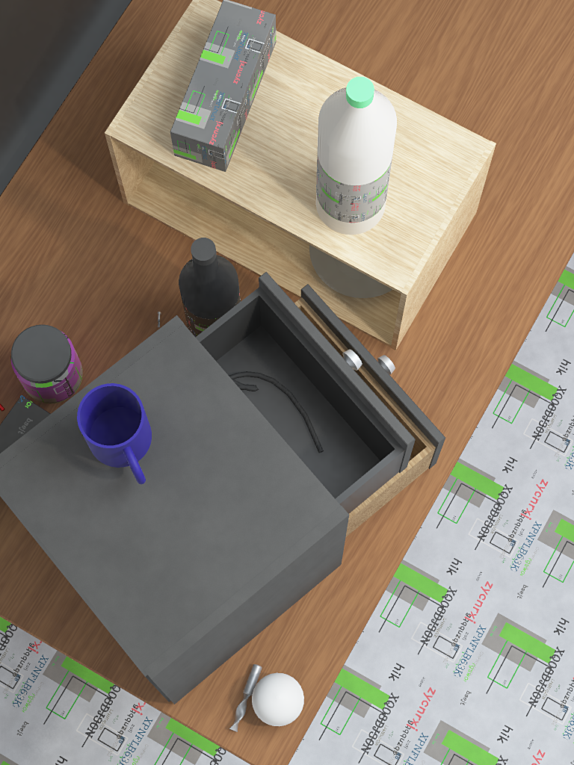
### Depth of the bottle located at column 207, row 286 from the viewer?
Approximately 1.95 m

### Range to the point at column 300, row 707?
Approximately 1.98 m

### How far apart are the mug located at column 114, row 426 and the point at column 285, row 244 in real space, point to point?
Approximately 0.52 m

